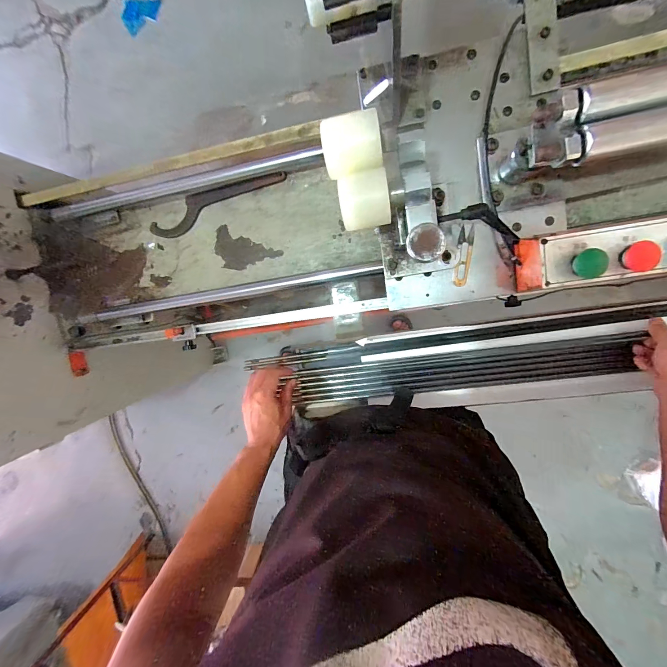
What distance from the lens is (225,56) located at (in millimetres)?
1443

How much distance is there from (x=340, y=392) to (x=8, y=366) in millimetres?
721

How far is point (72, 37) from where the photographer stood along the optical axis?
1263 millimetres

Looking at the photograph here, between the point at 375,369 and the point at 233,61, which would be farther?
the point at 233,61

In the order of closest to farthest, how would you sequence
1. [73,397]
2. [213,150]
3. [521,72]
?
[521,72] → [213,150] → [73,397]

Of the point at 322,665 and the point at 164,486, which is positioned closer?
the point at 322,665

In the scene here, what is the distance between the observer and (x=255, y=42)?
1416 millimetres

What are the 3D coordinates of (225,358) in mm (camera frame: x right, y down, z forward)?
(-502, 116, 1466)

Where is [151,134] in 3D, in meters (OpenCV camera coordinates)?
(-0.892, -0.978, 1.543)

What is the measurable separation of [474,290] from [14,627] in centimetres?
286.1

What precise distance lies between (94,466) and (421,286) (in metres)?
2.208

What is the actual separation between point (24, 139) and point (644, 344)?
2.205 meters

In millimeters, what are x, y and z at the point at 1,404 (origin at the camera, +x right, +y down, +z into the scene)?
(-706, 151, 668)

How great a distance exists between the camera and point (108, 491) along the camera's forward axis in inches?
75.00

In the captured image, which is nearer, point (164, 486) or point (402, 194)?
point (402, 194)

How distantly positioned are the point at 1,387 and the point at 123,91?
1460mm

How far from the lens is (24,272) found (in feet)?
2.261

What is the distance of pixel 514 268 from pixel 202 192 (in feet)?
2.074

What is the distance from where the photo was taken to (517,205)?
50.8cm

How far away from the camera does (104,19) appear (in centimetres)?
125.6

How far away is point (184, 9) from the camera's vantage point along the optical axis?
129.9cm

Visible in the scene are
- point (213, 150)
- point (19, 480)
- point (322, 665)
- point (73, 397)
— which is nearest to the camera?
point (322, 665)

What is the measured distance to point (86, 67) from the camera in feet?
4.354
